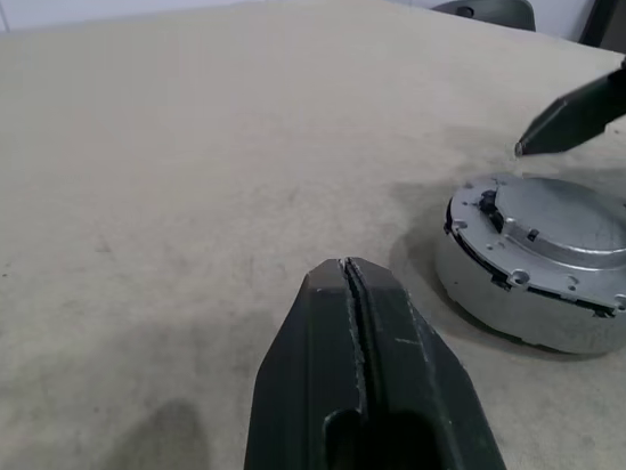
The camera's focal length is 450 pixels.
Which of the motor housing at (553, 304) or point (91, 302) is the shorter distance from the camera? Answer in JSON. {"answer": "motor housing at (553, 304)"}
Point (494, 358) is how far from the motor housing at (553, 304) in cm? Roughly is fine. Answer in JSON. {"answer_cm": 3}
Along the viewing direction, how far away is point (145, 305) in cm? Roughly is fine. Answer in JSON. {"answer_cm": 19}
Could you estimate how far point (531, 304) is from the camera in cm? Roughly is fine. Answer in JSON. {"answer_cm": 16}
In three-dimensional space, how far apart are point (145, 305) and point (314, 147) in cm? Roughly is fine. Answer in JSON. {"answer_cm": 17}
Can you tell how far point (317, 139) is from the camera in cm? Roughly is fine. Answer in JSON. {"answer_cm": 33}
